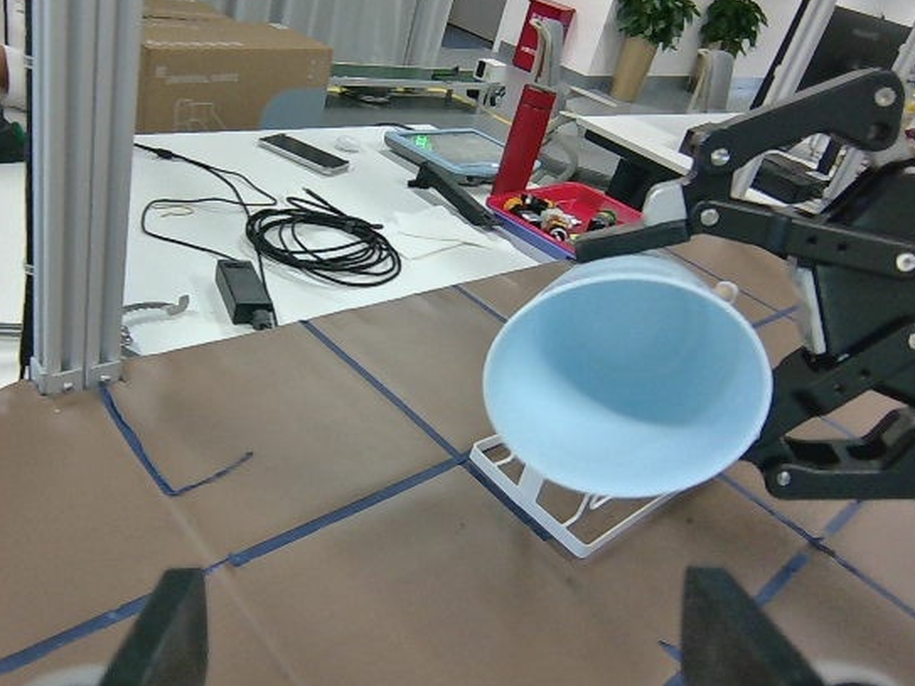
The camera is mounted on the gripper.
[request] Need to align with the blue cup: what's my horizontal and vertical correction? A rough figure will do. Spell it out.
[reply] Right by eight centimetres, then up by one centimetre.
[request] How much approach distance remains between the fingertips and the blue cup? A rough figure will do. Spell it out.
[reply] Sixteen centimetres.
